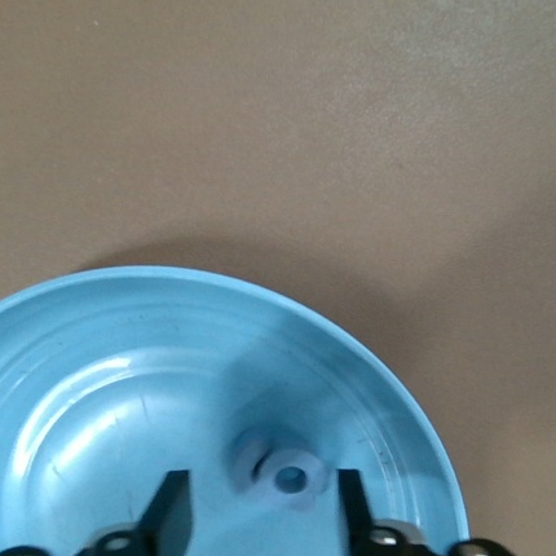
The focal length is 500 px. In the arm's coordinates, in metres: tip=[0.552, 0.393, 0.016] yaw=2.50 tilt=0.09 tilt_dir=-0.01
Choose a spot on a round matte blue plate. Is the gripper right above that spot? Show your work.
Round matte blue plate: pixel (38, 429)
Going straight down, the gripper lands at: (265, 481)
Offset right in the image: about -0.082 m
Offset up in the image: about 0.015 m
Image right, in the arm's axes = (cos(yaw), sin(yaw)) = (cos(2.50), sin(2.50)) = (-0.801, 0.598)
Image up, in the arm's axes = (-sin(yaw), cos(yaw)) = (-0.598, -0.801)
Move = offset right * image right + offset up * image up = -0.082 * (-0.801, 0.598) + 0.015 * (-0.598, -0.801) = (0.057, -0.061) m
Goal = tip + move = (0.552, 0.393) + (0.057, -0.061) = (0.609, 0.332) m
Distance to move = sqrt(0.057^2 + (-0.061)^2) = 0.083 m
Lined up (within 0.02 m)? 0.083 >= 0.02, so no
